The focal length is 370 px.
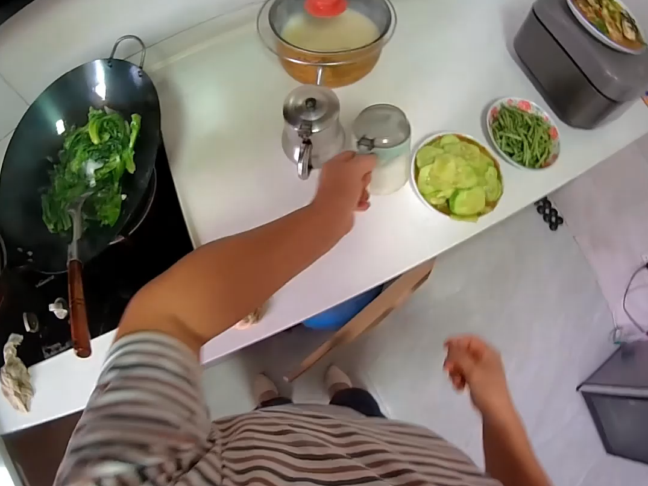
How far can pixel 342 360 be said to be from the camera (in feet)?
4.602

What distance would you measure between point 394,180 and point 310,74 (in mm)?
298

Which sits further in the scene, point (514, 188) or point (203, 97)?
point (203, 97)

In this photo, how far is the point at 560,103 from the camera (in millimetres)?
667

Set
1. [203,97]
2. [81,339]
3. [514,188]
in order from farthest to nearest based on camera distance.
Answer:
[203,97]
[514,188]
[81,339]

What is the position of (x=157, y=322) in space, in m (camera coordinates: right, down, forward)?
(-0.149, 0.072, 0.302)

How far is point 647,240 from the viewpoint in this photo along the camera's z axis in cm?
102.2

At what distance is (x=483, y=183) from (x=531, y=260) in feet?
3.480

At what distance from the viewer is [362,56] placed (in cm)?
62.3

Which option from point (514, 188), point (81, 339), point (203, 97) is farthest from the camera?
point (203, 97)

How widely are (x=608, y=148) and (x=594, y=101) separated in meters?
0.152

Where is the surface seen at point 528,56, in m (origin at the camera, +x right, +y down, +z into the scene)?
(0.465, -0.428, 0.679)

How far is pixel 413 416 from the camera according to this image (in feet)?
4.236

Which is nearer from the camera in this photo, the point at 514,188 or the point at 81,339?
the point at 81,339

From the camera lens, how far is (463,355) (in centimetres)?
46.9

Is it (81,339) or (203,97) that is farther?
(203,97)

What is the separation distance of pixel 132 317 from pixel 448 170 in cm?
51.6

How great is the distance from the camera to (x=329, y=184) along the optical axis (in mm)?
415

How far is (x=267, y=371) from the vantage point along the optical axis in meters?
1.350

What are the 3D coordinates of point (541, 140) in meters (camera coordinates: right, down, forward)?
(0.439, -0.204, 0.639)

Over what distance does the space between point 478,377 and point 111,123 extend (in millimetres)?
721

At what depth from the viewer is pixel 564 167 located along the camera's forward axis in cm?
64.2

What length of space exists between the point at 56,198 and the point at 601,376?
197.3 centimetres
